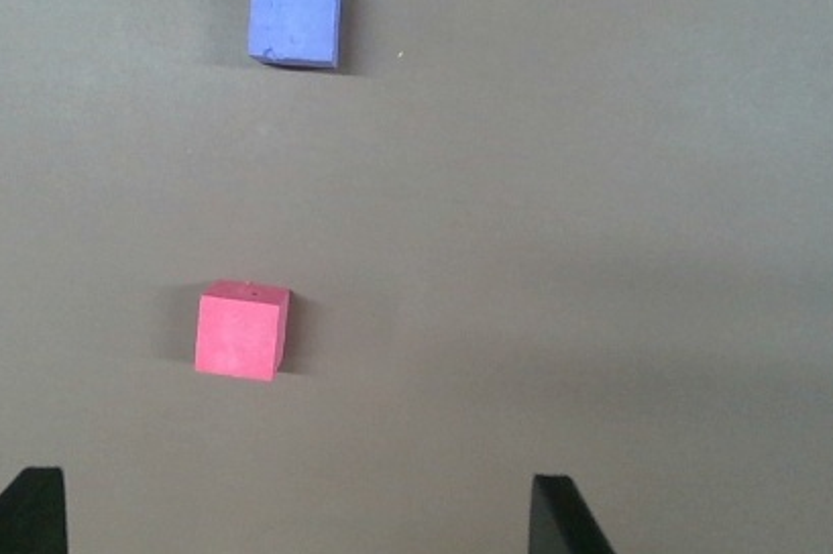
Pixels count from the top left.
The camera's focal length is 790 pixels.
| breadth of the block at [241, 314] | 66 millimeters |
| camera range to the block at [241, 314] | 588 millimeters |
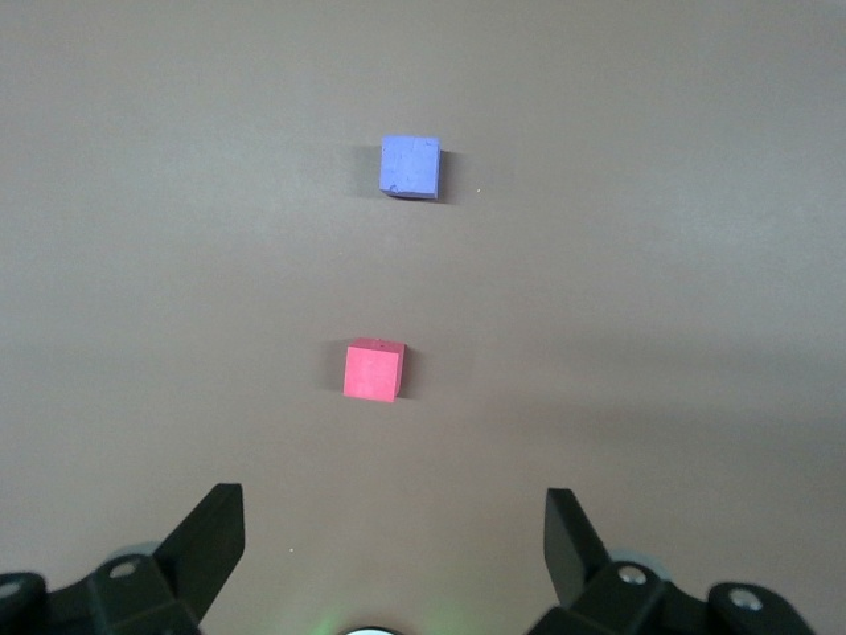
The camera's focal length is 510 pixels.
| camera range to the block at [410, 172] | 557 millimeters |
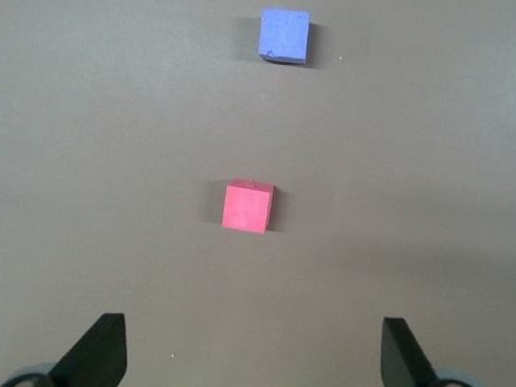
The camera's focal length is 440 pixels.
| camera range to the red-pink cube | 597 millimeters |
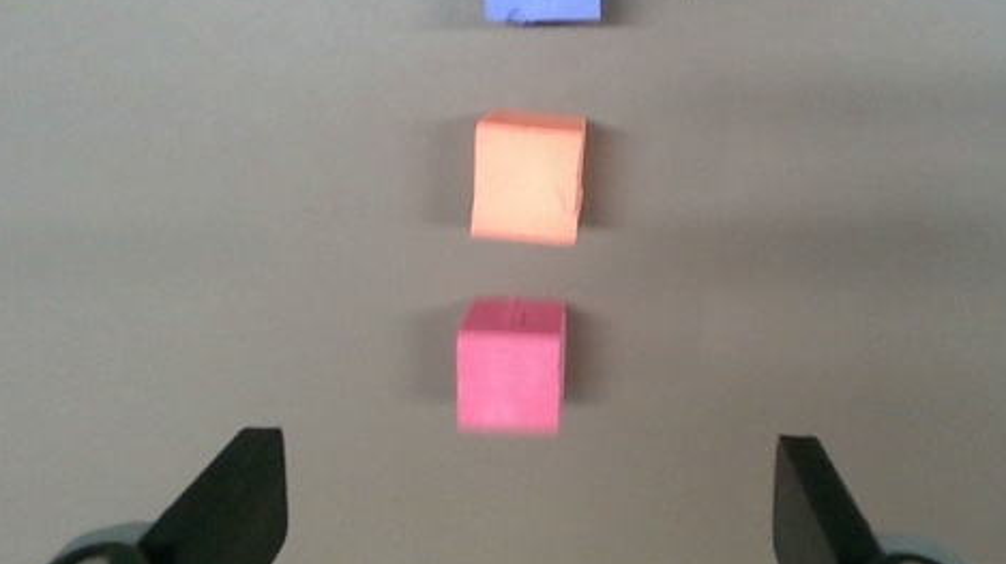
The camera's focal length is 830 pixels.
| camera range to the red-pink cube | 482 millimeters |
